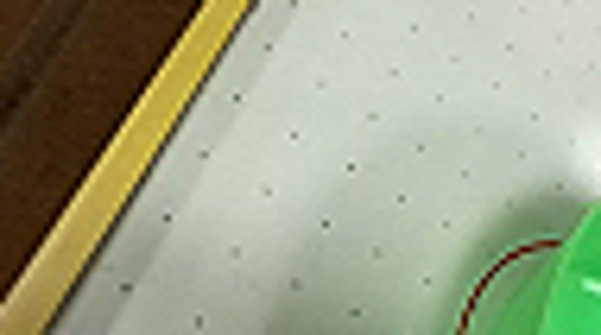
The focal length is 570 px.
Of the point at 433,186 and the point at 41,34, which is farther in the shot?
the point at 41,34

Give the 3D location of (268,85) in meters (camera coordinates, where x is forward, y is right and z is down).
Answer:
(0.220, -0.011, -0.031)

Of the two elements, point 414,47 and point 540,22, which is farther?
point 540,22

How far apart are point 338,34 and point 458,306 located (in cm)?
12.1

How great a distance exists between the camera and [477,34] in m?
0.262

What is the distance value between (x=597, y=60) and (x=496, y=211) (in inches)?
4.54

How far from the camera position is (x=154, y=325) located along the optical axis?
0.188 m

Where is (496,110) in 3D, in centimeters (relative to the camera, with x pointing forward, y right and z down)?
(25.5, 9.0, -2.6)

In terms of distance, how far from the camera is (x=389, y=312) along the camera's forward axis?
215mm

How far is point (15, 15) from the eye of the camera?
0.956m

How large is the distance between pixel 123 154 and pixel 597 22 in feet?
0.832

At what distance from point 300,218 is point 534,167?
118mm

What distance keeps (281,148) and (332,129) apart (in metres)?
0.022

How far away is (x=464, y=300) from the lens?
0.746ft

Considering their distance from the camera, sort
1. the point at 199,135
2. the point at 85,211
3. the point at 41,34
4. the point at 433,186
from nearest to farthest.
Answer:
1. the point at 85,211
2. the point at 199,135
3. the point at 433,186
4. the point at 41,34

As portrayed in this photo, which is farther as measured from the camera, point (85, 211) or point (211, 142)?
point (211, 142)

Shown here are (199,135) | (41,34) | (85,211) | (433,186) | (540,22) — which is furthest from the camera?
(41,34)

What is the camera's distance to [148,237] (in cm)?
19.3

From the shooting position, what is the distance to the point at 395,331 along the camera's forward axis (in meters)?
0.214

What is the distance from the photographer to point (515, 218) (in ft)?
0.804

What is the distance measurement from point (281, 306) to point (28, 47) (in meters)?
0.880

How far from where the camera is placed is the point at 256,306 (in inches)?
7.85

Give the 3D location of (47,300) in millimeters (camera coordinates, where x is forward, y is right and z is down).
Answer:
(167, -67, 36)
